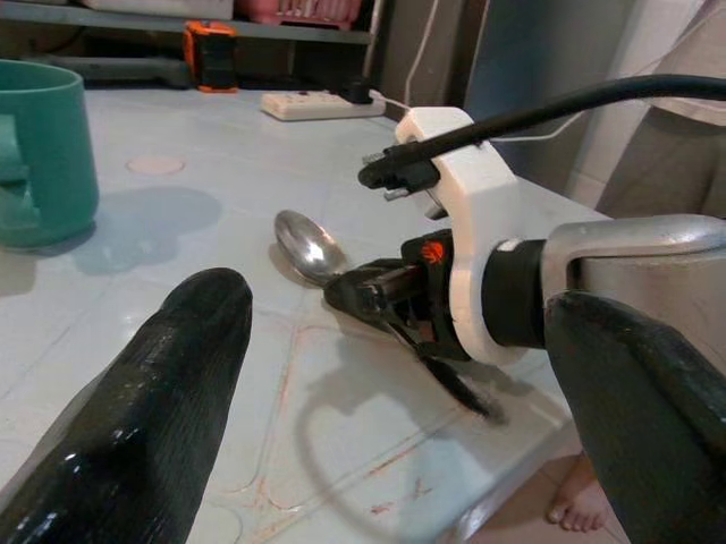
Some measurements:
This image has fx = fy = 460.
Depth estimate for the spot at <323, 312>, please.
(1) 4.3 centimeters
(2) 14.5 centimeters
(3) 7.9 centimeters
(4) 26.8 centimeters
(4) 26.8 centimeters
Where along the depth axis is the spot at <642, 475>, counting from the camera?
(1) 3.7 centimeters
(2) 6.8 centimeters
(2) 6.8 centimeters
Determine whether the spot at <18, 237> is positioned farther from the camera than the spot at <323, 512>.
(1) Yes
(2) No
(1) Yes
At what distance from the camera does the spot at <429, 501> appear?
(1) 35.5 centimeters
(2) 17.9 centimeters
(2) 17.9 centimeters
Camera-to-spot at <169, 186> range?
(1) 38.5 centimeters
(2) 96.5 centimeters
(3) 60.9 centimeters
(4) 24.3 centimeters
(1) 38.5 centimeters
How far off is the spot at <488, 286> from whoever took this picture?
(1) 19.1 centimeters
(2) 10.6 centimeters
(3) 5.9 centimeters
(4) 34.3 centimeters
(1) 19.1 centimeters
